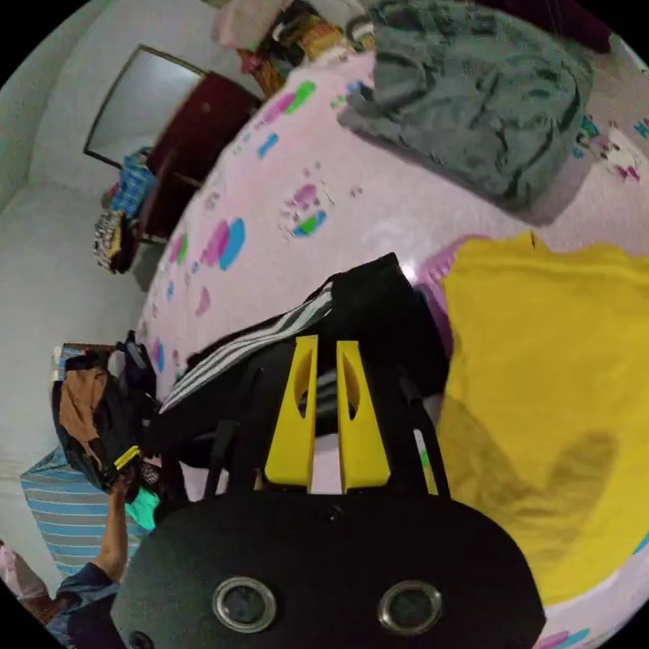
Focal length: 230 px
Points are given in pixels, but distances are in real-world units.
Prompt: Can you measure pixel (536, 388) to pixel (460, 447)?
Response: It comes to 78 mm.

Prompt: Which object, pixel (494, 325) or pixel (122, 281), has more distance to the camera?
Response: pixel (122, 281)

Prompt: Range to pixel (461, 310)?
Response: 162 mm from the camera.

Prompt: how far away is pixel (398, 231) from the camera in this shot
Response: 274 mm from the camera.

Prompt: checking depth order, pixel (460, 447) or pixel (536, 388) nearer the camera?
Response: Pixel (536, 388) is nearer.

